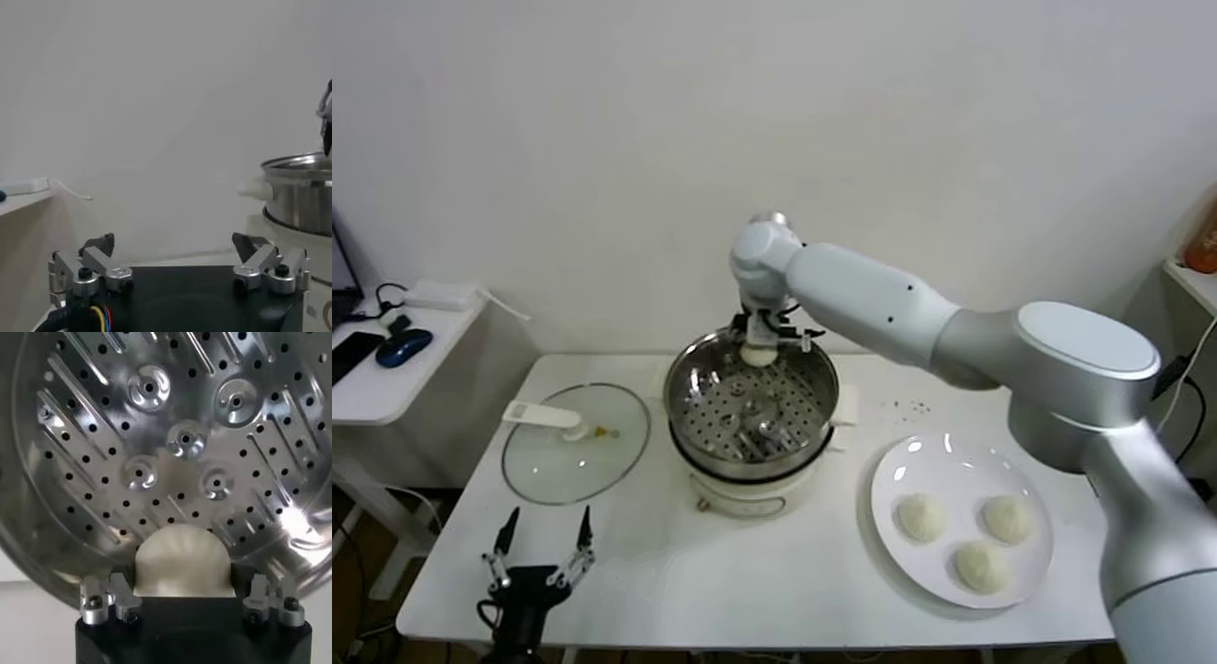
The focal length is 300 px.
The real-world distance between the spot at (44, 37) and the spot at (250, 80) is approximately 48.0 cm.
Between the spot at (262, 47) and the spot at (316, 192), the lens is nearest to the spot at (316, 192).
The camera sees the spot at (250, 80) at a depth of 66.5 cm.
